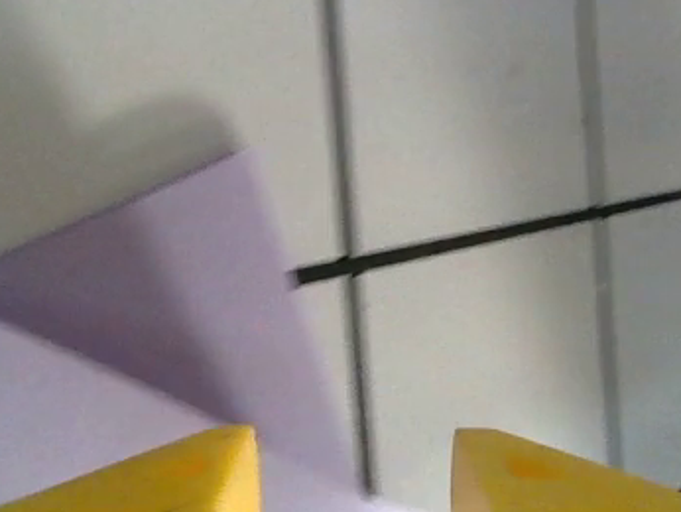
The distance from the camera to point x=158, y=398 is 13.7 centimetres.
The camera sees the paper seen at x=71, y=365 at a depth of 12.7 centimetres.
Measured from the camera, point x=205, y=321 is 14.3 centimetres away.
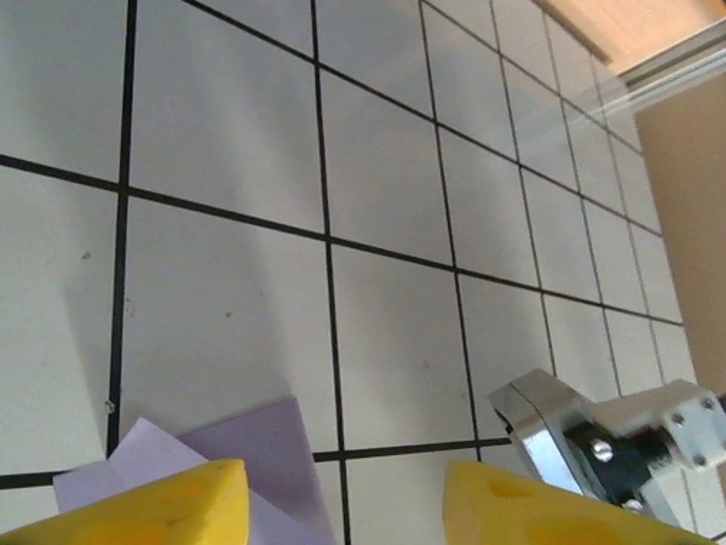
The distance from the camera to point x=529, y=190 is 43.8 centimetres.
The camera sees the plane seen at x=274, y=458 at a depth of 21.9 centimetres.
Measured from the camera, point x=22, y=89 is 18.8 centimetres away.
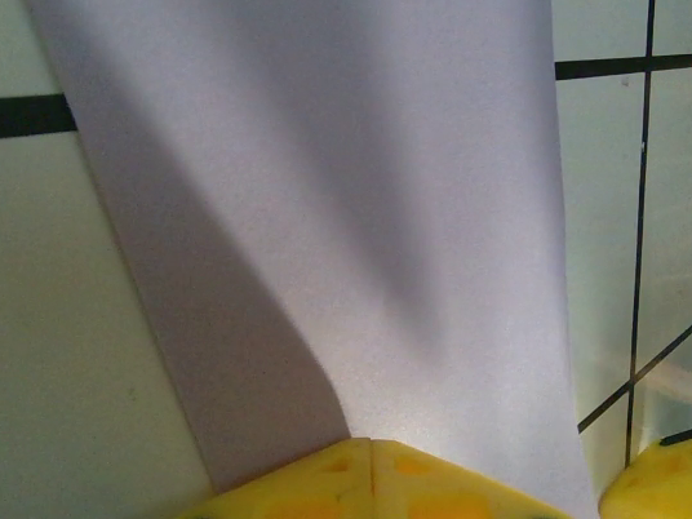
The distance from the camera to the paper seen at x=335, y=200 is 8.2 centimetres.
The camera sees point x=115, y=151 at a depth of 6.2 centimetres.
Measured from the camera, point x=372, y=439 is 9.0 centimetres away.
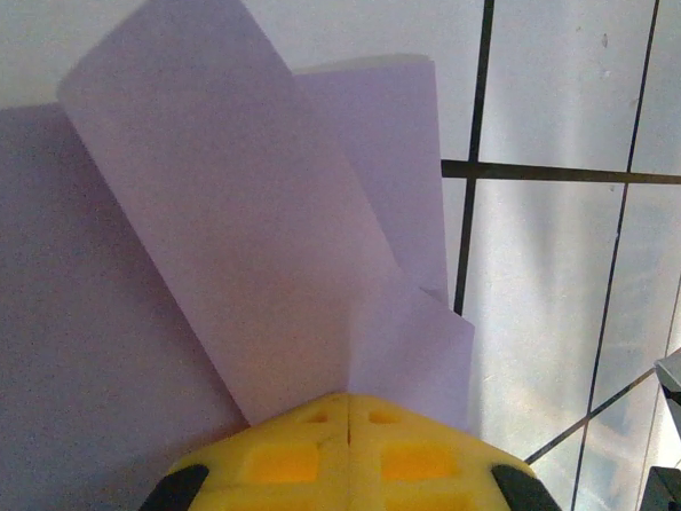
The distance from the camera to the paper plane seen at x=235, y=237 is 7.2 centimetres.
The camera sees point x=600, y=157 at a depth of 15.3 centimetres.
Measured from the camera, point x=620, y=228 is 17.6 centimetres away.
